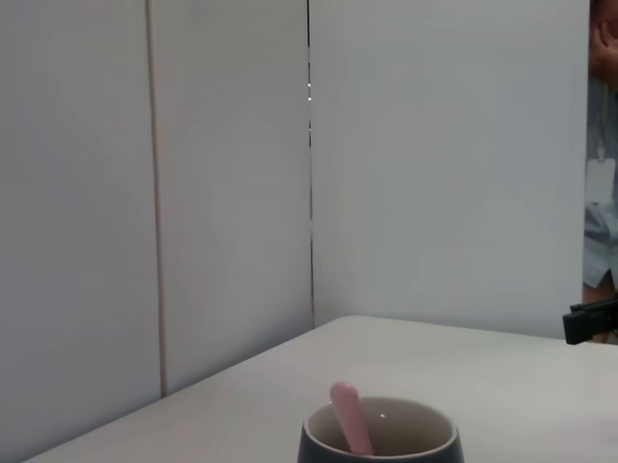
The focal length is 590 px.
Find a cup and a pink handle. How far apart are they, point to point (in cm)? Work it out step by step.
Cup: pixel (408, 431), depth ≈ 33.2 cm
Pink handle: pixel (344, 394), depth ≈ 32.1 cm
Offset across the image ≈ 4.4 cm
Depth offset = 33.2 - 32.1 = 1.1 cm
Total distance = √(offset across the image² + depth offset²) = √(4.4² + 1.1²) = 4.5 cm
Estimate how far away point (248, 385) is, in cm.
64.0
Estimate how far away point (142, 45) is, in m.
0.589
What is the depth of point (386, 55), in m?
0.891
